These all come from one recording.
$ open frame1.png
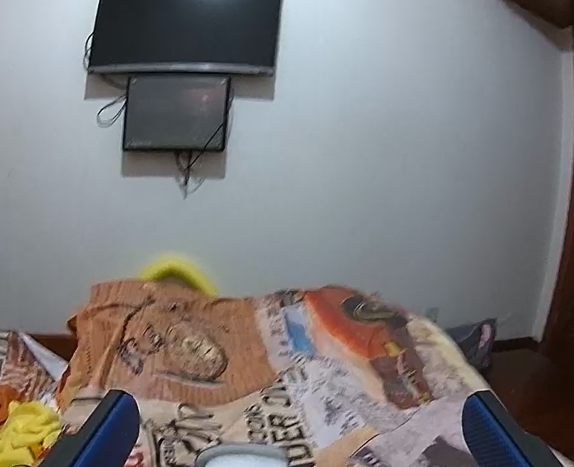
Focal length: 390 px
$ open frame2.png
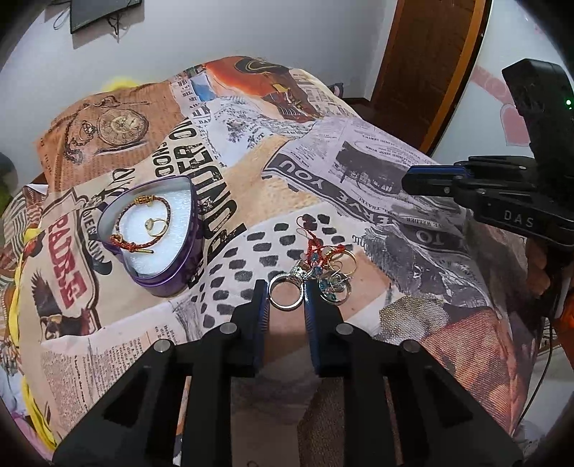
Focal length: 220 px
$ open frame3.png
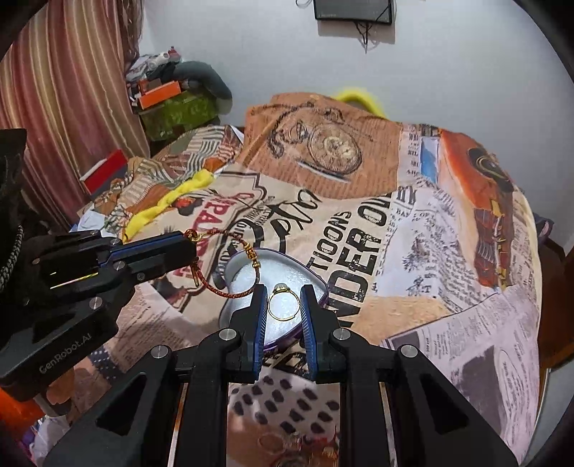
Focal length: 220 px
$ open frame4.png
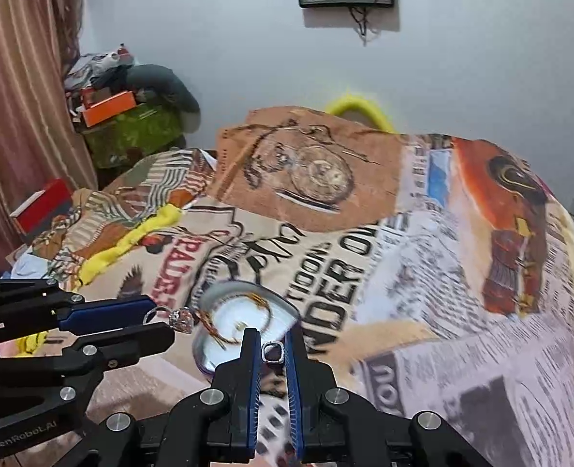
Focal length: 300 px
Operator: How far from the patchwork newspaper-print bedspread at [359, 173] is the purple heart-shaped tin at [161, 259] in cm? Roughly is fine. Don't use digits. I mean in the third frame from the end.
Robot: twenty-two centimetres
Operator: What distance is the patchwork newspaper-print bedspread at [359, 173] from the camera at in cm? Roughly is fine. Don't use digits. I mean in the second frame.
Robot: twenty-four centimetres
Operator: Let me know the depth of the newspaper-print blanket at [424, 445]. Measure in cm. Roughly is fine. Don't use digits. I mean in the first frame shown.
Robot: thirty-nine centimetres
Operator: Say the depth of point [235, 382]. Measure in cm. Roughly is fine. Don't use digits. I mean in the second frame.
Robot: nine centimetres
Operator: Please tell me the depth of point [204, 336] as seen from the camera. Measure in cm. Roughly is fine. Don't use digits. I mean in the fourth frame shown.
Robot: twenty-five centimetres
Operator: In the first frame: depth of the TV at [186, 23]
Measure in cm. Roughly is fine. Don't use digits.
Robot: one hundred thirty centimetres
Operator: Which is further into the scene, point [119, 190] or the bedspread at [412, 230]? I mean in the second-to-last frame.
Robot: point [119, 190]
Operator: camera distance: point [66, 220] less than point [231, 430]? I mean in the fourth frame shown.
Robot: no
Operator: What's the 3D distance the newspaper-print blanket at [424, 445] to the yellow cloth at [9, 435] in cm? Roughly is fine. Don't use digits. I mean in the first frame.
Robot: fifty-nine centimetres
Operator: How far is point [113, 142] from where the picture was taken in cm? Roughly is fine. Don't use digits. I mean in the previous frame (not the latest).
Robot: one hundred twenty-three centimetres
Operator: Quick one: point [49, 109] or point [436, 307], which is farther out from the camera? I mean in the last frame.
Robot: point [49, 109]
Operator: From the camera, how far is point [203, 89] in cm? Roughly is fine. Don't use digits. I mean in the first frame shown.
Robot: one hundred thirty-six centimetres
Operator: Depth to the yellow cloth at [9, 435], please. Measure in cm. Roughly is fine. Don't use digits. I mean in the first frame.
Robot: forty centimetres
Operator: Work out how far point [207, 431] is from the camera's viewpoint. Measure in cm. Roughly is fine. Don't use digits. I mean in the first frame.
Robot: forty-four centimetres
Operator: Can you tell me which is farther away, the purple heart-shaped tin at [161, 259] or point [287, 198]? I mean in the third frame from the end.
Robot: point [287, 198]
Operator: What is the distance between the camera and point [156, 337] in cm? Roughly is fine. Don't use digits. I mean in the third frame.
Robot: nineteen centimetres
